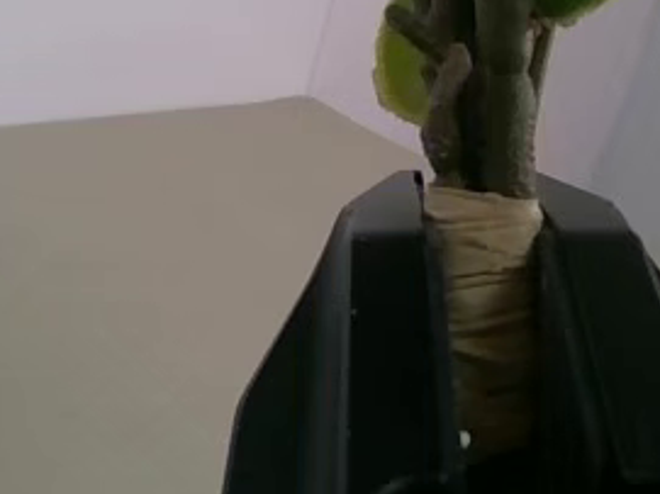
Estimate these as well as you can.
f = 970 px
- 3D dist the spot at (442, 212) to the spot at (451, 152): 0.8 cm
- the spot at (590, 251) camera range: 7.9 cm
- sensor-to-spot at (451, 139) distance: 8.9 cm
- Distance (the spot at (590, 251), the spot at (578, 320)): 0.9 cm
- measured distance the spot at (476, 310) to the spot at (325, 268): 1.3 cm
